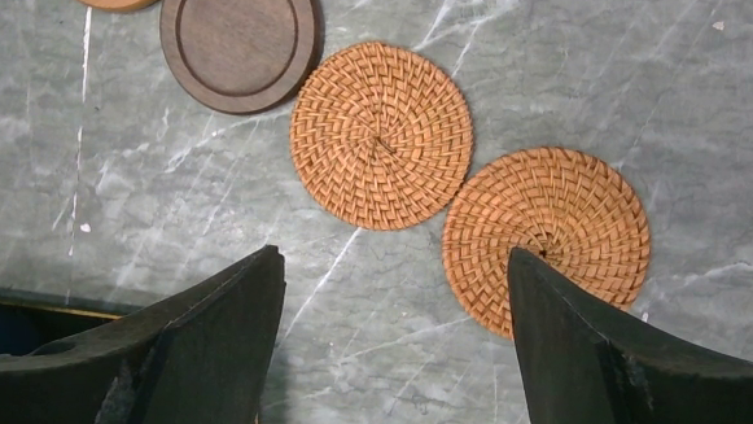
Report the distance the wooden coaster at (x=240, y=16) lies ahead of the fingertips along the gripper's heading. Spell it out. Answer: sixteen centimetres
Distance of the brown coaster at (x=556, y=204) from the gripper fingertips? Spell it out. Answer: fourteen centimetres
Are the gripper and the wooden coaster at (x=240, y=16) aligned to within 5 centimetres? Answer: no
